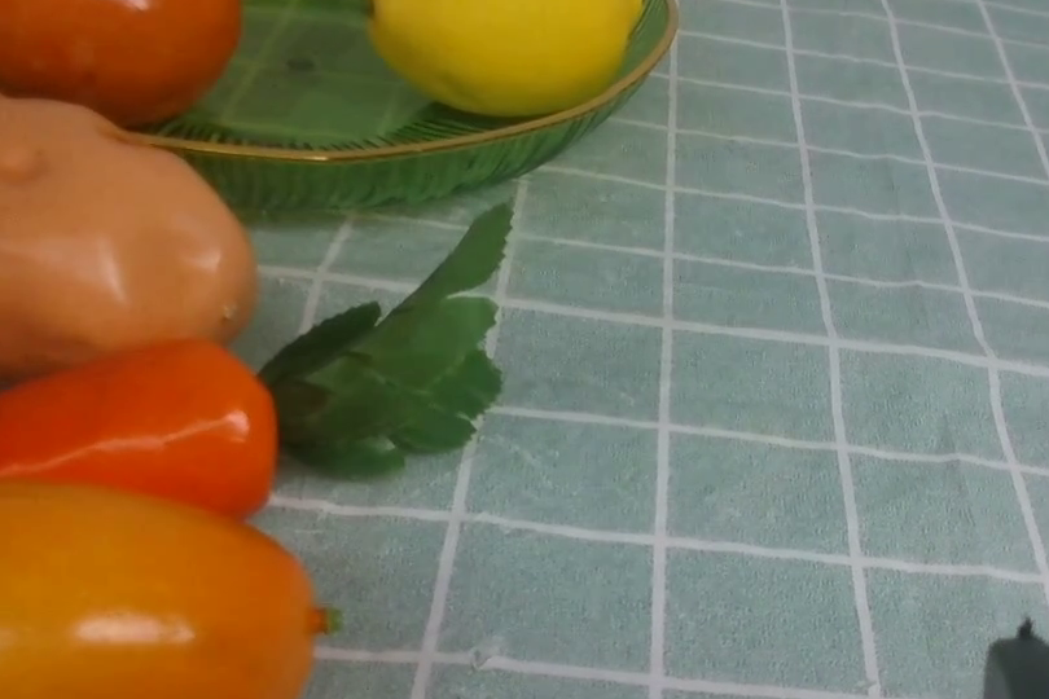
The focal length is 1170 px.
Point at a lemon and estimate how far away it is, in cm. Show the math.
Location: (503, 27)
Endpoints: (371, 35), (630, 35)
Apparent size = 630 - 371 = 259 px
Real size: about 8.2 cm
Depth = focal length * real size / apparent size = 1170 * 8.2 / 259 = 37.0 cm
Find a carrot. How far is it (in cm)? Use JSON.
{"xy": [158, 422], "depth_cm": 23.9}
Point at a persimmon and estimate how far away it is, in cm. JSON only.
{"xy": [100, 30], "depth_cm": 31.9}
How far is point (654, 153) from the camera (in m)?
0.407
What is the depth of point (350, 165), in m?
0.324
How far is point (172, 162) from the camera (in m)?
0.277
